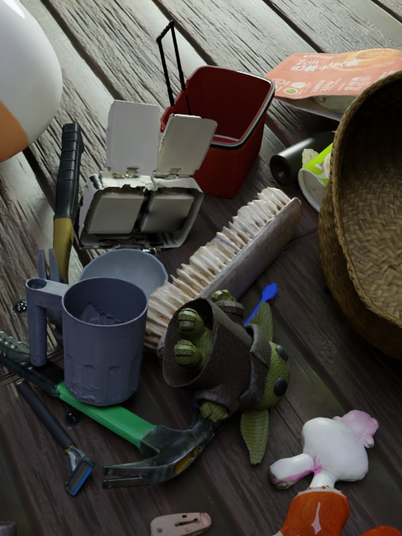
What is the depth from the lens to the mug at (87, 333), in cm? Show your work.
Edges: (97, 277), (97, 406)
Real size parallel to the image plane: about 13.0 cm
Apparent size = 406 - 277 = 129 px
Focal length: about 680 px
Distance = focal length * real size / apparent size = 680 * 13.0 / 129 = 68.5 cm
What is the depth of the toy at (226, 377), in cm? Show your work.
Edges: (261, 300), (260, 461)
Real size parallel to the image plane: about 16.3 cm
Apparent size = sqrt((261 - 260)^2 + (461 - 300)^2) = 161 px
Distance = focal length * real size / apparent size = 680 * 16.3 / 161 = 68.8 cm
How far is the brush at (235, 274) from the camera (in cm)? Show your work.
Edges: (143, 344), (297, 198)
Real size parallel to the image plane: about 24.5 cm
Apparent size = sqrt((297 - 143)^2 + (344 - 198)^2) = 212 px
Distance = focal length * real size / apparent size = 680 * 24.5 / 212 = 78.6 cm
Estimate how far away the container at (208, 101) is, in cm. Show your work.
Edges: (171, 20), (233, 197)
Real size parallel to the image plane: about 24.0 cm
Apparent size = sqrt((233 - 171)^2 + (197 - 20)^2) = 188 px
Distance = focal length * real size / apparent size = 680 * 24.0 / 188 = 86.8 cm
